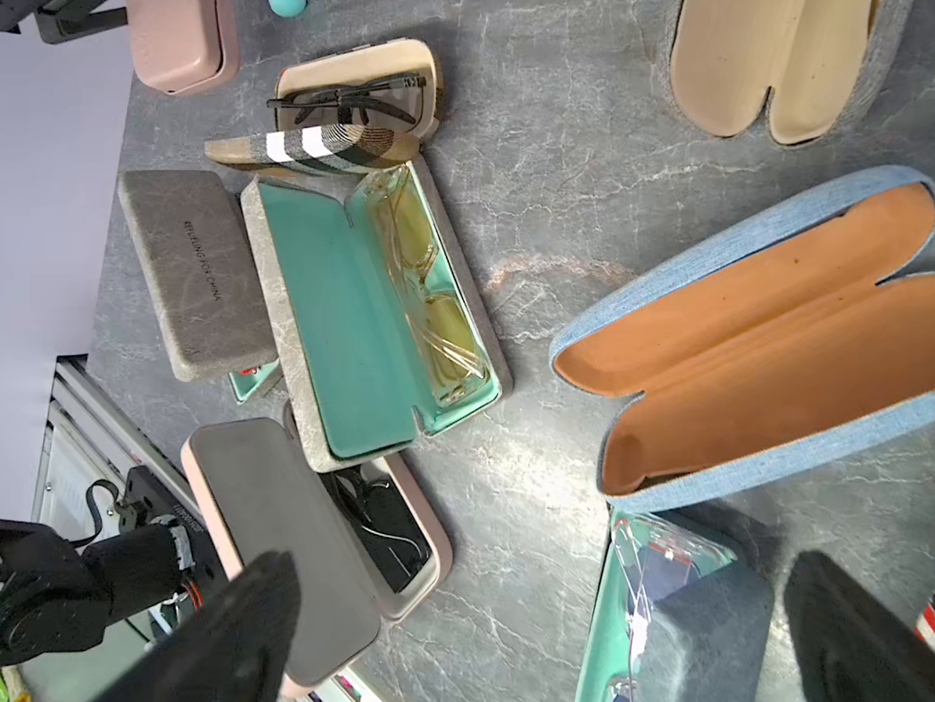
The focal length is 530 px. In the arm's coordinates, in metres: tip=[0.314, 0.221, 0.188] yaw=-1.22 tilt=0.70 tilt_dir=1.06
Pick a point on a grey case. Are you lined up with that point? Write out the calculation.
Grey case: pixel (183, 219)
Where the gripper would land if it went straight down: (710, 429)
Error right in the picture ≈ -0.360 m
Error up in the picture ≈ 0.108 m
Picture right, in the arm's axes = (cos(yaw), sin(yaw)) = (cos(-1.22), sin(-1.22)) = (0.344, -0.939)
Picture up, in the arm's axes = (-sin(yaw), cos(yaw)) = (0.939, 0.344)
Move = error right * picture right + error up * picture up = -0.360 * (0.344, -0.939) + 0.108 * (0.939, 0.344) = (-0.022, 0.375) m
Goal = tip + move = (0.314, 0.221) + (-0.022, 0.375) = (0.292, 0.596) m
Length of the move = sqrt((-0.022)^2 + 0.375^2) = 0.376 m
Lined up (within 0.02 m)? 0.376 >= 0.02, so no
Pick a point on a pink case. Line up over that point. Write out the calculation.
Pink case: pixel (183, 33)
Where the gripper would land if it went straight down: (710, 429)
Error right in the picture ≈ -0.308 m
Error up in the picture ≈ 0.210 m
Picture right, in the arm's axes = (cos(yaw), sin(yaw)) = (cos(-1.22), sin(-1.22)) = (0.344, -0.939)
Picture up, in the arm's axes = (-sin(yaw), cos(yaw)) = (0.939, 0.344)
Move = error right * picture right + error up * picture up = -0.308 * (0.344, -0.939) + 0.210 * (0.939, 0.344) = (0.091, 0.361) m
Goal = tip + move = (0.314, 0.221) + (0.091, 0.361) = (0.405, 0.582) m
Length of the move = sqrt(0.091^2 + 0.361^2) = 0.372 m
Lined up before the move (within 0.02 m)? 0.372 >= 0.02, so no
